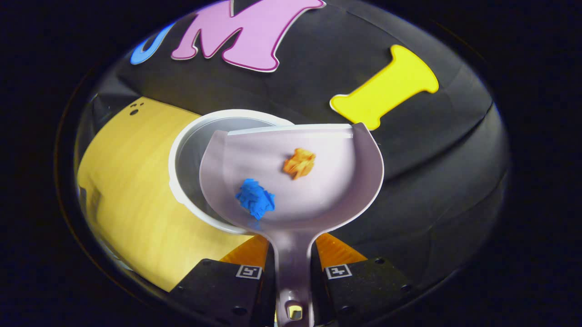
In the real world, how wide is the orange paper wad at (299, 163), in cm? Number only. 3.1
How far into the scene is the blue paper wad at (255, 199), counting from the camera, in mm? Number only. 157
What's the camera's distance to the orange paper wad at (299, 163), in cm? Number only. 17.4
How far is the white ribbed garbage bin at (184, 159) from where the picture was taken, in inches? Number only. 7.1
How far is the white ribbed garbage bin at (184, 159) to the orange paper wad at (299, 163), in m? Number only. 0.175
